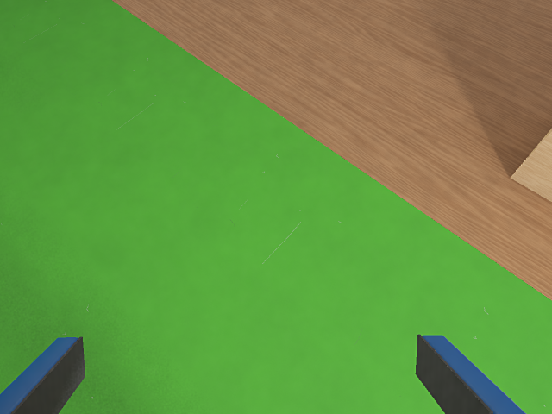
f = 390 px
the surface at (497, 312) distance to camera	422 millimeters
depth of the surface at (210, 310)	411 millimeters
the surface at (487, 108) distance from the surface at (92, 226)	1555 millimeters
the surface at (128, 207) camera distance	477 millimeters
